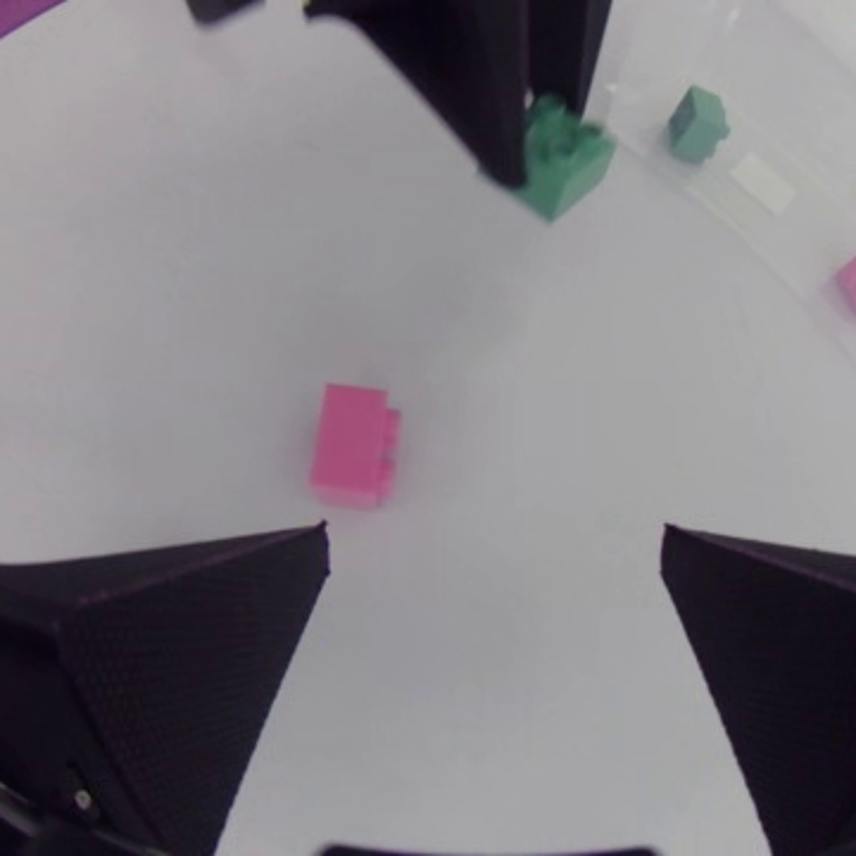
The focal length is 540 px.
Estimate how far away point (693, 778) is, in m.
0.161
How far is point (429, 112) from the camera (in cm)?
24.4
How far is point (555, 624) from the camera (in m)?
0.174
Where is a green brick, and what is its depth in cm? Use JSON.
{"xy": [567, 146], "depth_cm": 15.4}
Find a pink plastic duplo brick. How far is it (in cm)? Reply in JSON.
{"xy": [362, 424], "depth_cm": 15.3}
